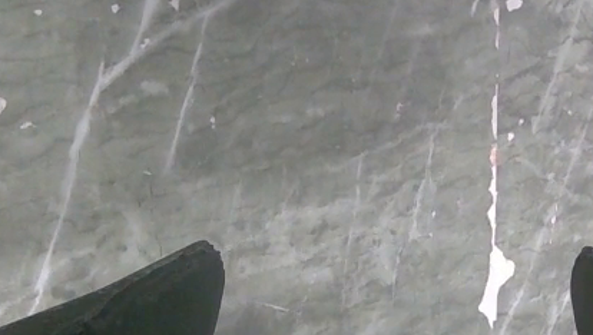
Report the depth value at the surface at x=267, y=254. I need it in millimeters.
Roughly 253 mm.
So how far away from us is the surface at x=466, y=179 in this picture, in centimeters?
Roughly 27.3 cm.
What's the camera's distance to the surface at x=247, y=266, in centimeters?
Roughly 25.1 cm.
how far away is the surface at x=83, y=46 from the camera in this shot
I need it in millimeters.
Roughly 228 mm.
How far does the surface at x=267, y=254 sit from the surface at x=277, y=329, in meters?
Roughly 0.032 m.
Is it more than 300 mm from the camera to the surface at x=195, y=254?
No.
